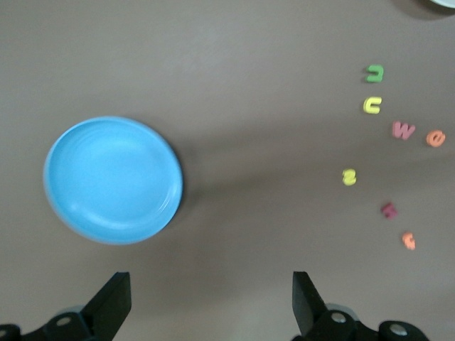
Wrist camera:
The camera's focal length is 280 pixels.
Determine the physical width of the blue plate at (112, 177). [inches]
Answer: Just about 7.8 inches.
